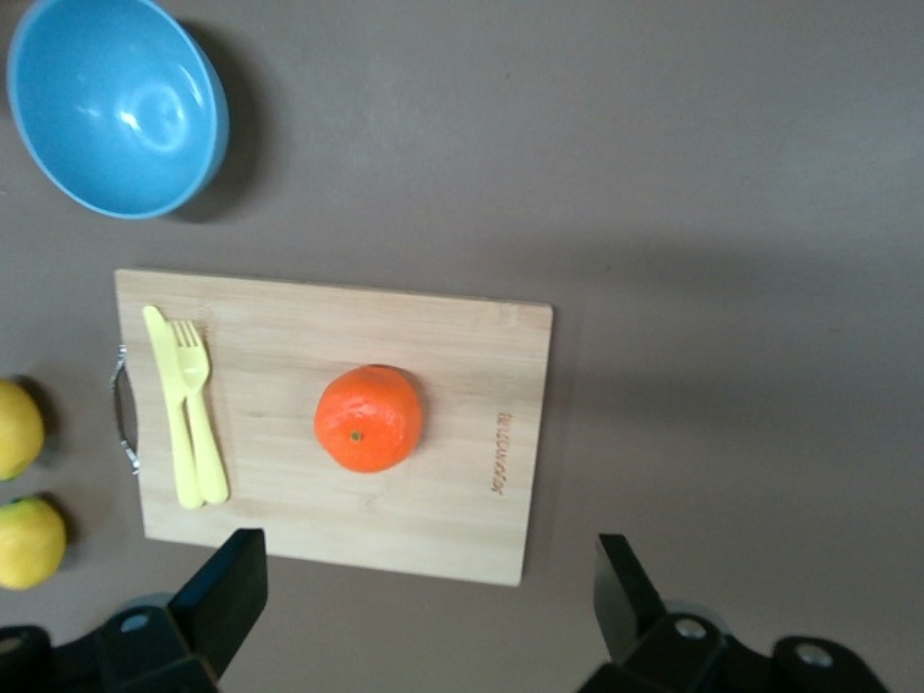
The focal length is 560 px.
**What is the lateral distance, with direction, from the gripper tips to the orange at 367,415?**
5.7 centimetres to the left

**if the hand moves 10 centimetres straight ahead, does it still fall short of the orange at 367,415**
Yes

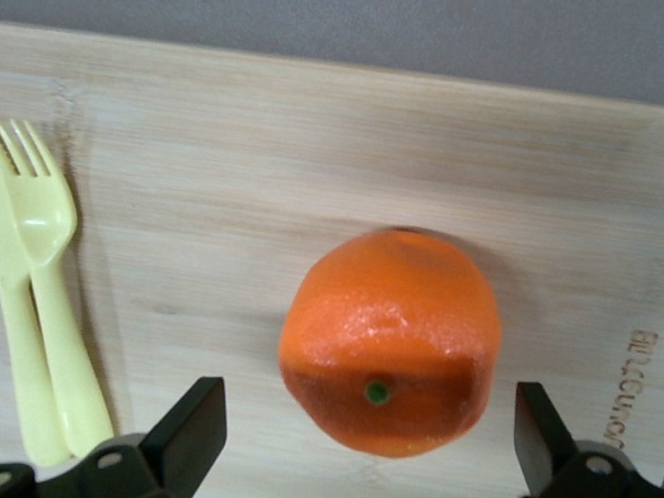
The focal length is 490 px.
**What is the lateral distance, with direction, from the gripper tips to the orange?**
0.7 centimetres to the right

